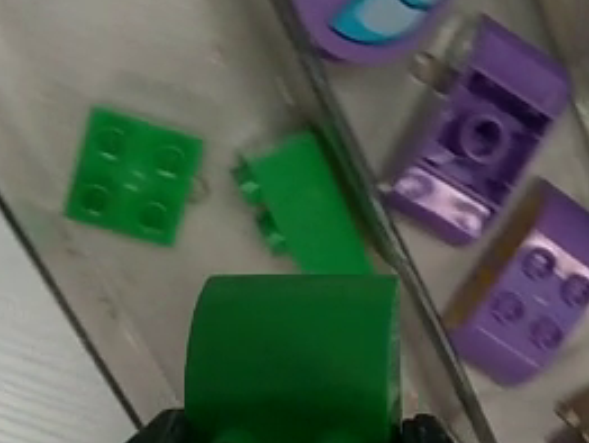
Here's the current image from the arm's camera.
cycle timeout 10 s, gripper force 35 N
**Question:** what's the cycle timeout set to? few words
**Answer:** 10 s

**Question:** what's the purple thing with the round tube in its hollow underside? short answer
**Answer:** an upside-down toy building brick

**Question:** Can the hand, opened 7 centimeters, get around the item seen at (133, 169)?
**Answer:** Yes

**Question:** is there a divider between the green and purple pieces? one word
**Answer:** yes

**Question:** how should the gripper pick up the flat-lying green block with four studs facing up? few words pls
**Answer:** grip opposite sides, lift straight up

